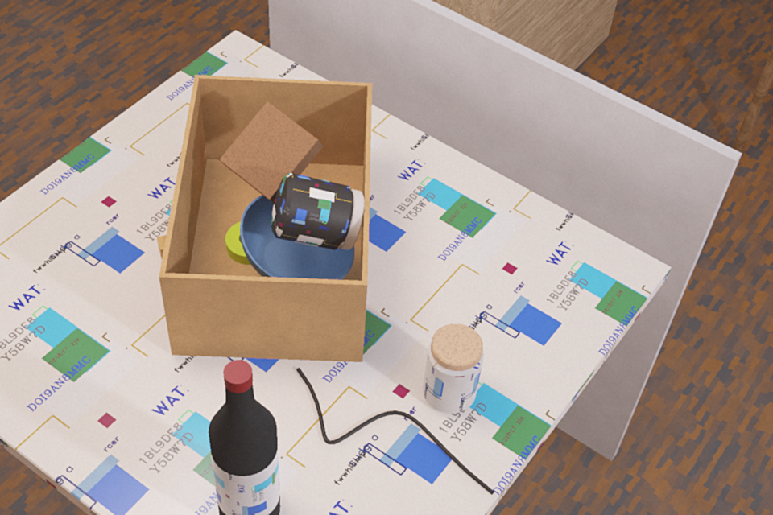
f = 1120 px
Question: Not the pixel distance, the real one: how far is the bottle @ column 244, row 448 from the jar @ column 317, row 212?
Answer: 0.37 metres.

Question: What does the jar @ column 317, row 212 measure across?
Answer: 0.12 metres.

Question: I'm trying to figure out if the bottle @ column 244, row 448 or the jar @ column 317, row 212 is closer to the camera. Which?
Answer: The bottle.

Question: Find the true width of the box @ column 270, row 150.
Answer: 0.10 metres.

